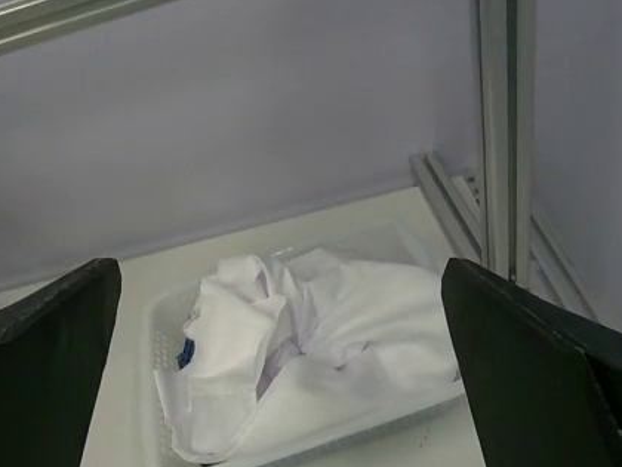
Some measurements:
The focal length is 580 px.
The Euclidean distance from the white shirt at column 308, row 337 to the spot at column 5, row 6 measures 42.1 cm.
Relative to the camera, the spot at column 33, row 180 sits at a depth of 86.4 cm.
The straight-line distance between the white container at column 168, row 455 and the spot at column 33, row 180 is 49.3 cm.
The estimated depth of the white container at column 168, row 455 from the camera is 59.9 cm.
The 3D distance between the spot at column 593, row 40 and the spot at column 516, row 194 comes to 16.0 cm.
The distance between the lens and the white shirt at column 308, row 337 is 63.1 cm.
